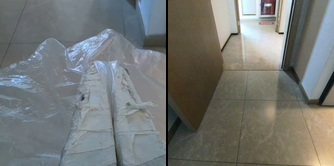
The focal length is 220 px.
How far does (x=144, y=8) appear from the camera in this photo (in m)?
1.080

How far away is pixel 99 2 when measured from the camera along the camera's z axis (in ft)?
4.513

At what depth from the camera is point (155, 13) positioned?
950 mm

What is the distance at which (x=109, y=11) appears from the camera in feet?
4.291

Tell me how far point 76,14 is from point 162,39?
538 millimetres

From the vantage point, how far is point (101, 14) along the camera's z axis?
1.289 metres

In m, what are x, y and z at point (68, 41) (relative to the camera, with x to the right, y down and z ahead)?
(-0.075, -0.215, 1.156)

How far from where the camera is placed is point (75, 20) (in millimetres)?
1274

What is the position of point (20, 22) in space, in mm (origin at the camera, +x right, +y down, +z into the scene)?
(-365, -356, 1301)

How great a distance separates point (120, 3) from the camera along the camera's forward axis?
1.352 metres

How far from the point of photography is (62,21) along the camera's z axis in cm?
127.9

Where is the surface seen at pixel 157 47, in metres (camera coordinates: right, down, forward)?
(0.363, -0.175, 1.074)

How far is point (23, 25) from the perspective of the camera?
1.279 metres
